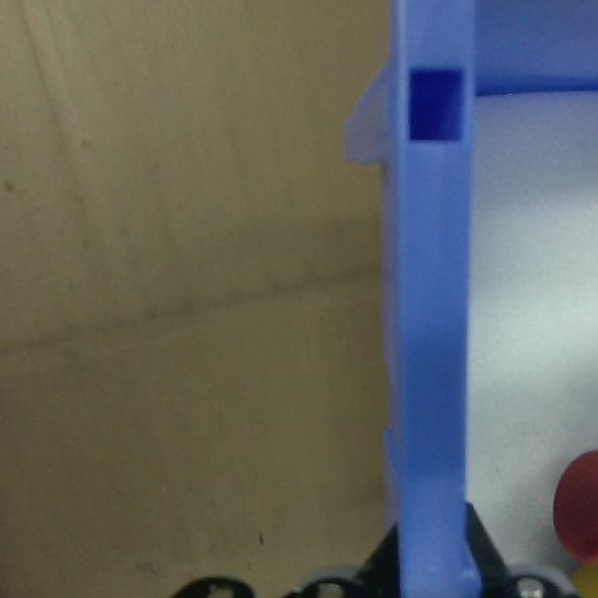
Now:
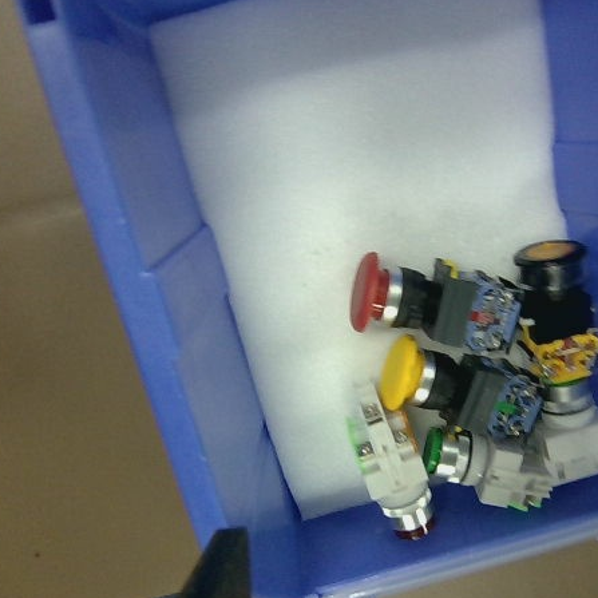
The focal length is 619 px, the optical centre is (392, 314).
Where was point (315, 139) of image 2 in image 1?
out of view
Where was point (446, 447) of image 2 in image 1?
out of view
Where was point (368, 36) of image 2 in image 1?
out of view
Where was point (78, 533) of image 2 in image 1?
out of view
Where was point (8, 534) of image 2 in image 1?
out of view
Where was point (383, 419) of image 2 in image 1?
out of view
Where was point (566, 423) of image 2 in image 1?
out of view
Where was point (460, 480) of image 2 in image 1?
out of view
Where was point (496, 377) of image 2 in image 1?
out of view
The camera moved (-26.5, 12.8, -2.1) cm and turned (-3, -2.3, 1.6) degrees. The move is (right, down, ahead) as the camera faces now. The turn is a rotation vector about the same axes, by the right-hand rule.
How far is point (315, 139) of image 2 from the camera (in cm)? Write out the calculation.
Same point in image 1: out of view, so can't triangulate
Depth by eye ≈ 29.7 cm
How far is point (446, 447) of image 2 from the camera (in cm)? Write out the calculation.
Same point in image 1: out of view, so can't triangulate
Depth by eye ≈ 30.3 cm
